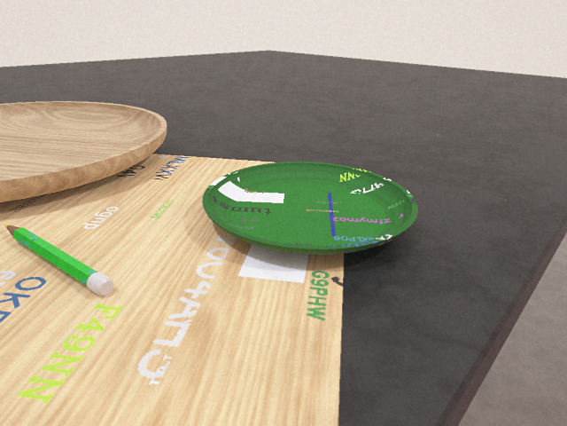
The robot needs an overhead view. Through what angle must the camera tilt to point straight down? 64 deg
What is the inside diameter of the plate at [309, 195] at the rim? 12 cm
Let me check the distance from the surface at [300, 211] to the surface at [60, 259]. 13 cm
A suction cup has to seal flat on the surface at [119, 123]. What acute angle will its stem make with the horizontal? 61 deg
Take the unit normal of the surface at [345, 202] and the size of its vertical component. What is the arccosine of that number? 0 deg
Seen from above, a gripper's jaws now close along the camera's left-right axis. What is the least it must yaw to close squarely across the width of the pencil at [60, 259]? 55 deg
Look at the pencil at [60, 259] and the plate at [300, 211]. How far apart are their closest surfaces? 6 cm
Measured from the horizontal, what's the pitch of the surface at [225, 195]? 32 deg
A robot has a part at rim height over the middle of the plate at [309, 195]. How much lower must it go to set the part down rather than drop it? 1 cm
